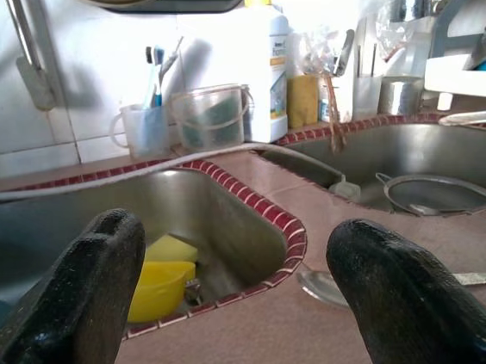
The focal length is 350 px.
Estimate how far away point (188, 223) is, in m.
0.545
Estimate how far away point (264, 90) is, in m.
0.535
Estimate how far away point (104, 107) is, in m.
0.546
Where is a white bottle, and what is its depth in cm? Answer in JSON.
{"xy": [264, 29], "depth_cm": 50.0}
